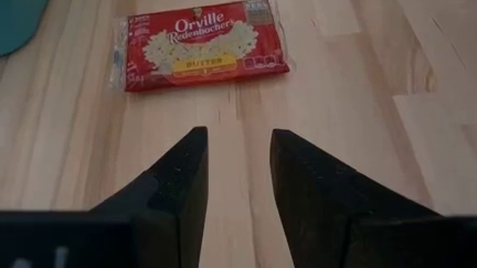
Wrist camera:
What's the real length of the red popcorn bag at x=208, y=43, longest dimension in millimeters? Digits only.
174
